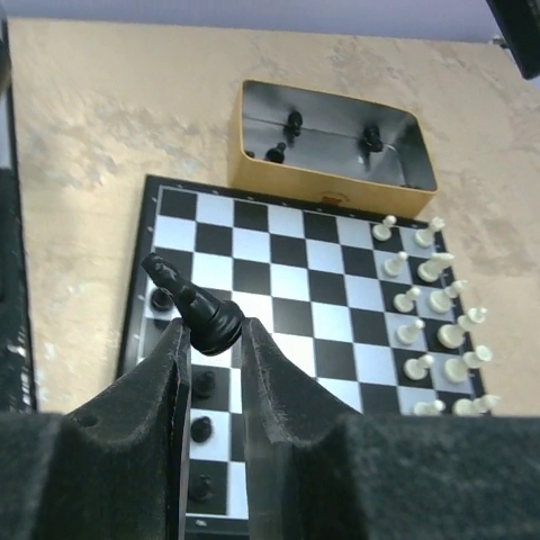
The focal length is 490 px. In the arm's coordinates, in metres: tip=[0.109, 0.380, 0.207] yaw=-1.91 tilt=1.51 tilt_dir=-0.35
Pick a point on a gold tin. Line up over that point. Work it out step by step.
Gold tin: at (332, 152)
Where the gripper would land: (216, 327)
Error right in the image ≈ 0.158 m
Error up in the image ≈ 0.329 m
Image right, in the arm's axes = (cos(yaw), sin(yaw)) = (cos(-1.91), sin(-1.91)) = (-0.333, -0.943)
Image up, in the arm's axes = (-sin(yaw), cos(yaw)) = (0.943, -0.333)
Move = error right × image right + error up × image up = 0.158 × (-0.333, -0.943) + 0.329 × (0.943, -0.333) = (0.258, -0.259) m
Goal = tip + move = (0.109, 0.380) + (0.258, -0.259) = (0.367, 0.121) m
Length of the move = √(0.258² + (-0.259)²) = 0.366 m
Lined up before moving (within 0.02 m)? 0.366 ≥ 0.02, so no
